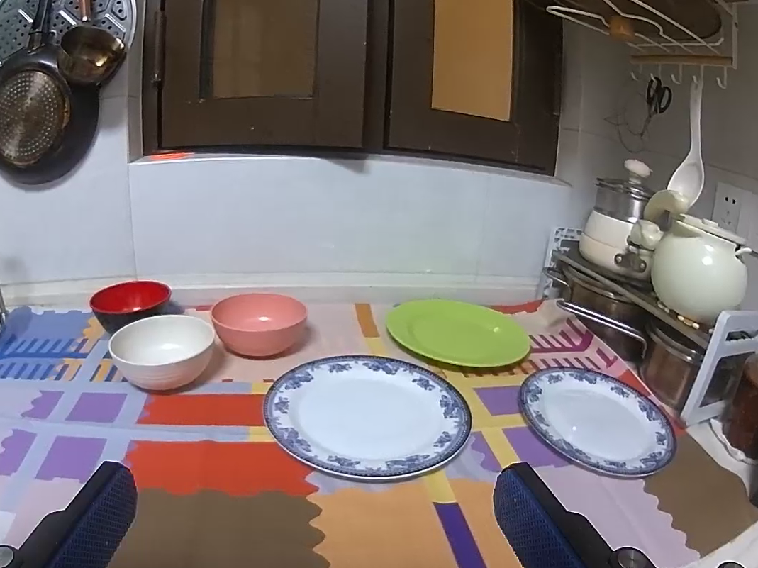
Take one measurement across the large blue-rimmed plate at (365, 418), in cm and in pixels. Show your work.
Physical size ≈ 21.2 cm
Opposite edges: (264, 403), (469, 432)
Size in pixels = √((469 − 264)² + (432 − 403)²) = 207 px
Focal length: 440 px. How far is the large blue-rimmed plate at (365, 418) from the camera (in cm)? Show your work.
Depth = focal length × physical size ÷ size in pixels = 440 × 21.2 ÷ 207 = 45.1 cm
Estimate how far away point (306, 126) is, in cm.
57.4
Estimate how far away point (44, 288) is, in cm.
64.4
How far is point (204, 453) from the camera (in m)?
0.392
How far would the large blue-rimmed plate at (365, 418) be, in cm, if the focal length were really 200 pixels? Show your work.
Depth = focal length × physical size ÷ size in pixels = 200 × 21.2 ÷ 207 = 20.5 cm
